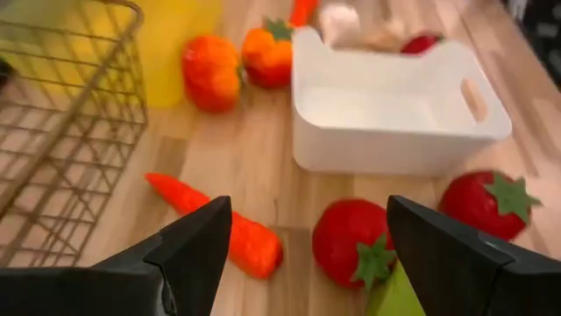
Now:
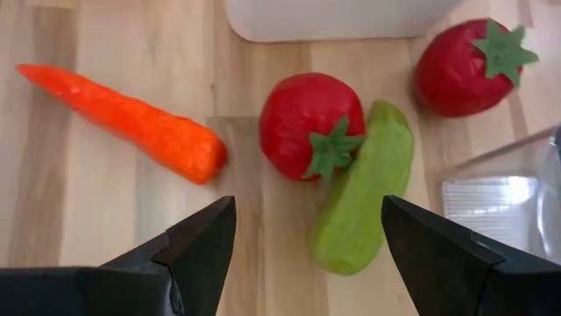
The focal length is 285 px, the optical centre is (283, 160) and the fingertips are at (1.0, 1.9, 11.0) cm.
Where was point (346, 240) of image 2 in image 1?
out of view
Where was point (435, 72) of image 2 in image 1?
[456, 207]
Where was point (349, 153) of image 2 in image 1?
[387, 266]
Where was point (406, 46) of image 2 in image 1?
[431, 184]
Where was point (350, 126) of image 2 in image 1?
[388, 243]
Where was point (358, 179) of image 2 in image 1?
[397, 290]
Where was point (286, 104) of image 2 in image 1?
[337, 219]
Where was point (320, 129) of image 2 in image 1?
[365, 242]
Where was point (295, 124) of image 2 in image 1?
[345, 236]
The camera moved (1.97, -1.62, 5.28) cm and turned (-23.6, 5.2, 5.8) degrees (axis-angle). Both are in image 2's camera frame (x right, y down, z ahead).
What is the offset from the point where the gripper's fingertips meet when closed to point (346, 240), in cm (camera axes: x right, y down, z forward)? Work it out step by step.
Match in image 1: out of view, so can't triangulate
Depth ≈ 16.9 cm
Right of the camera = (x - centre x) · depth / focal length = (346 - 283) · 16.9 / 285 = 3.7 cm
Down from the camera = (y - centre y) · depth / focal length = (240 - 160) · 16.9 / 285 = 4.7 cm
Offset = (right, down, depth) - fingertips = (3.7, 4.7, 16.9) - (1.0, 1.9, 11.0) = (2.7, 2.8, 5.9) cm
Between the fingers? no
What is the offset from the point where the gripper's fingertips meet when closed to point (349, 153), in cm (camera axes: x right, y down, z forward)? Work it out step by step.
Match in image 1: (387, 266)
Lens distortion: small, but the shift is too small to rely on once the turn is undone
Depth ≈ 17.4 cm
Right of the camera = (x - centre x) · depth / focal length = (349 - 283) · 17.4 / 285 = 4.0 cm
Down from the camera = (y - centre y) · depth / focal length = (153 - 160) · 17.4 / 285 = -0.4 cm
Offset = (right, down, depth) - fingertips = (4.0, -0.4, 17.4) - (1.0, 1.9, 11.0) = (3.0, -2.3, 6.4) cm
Between the fingers? no
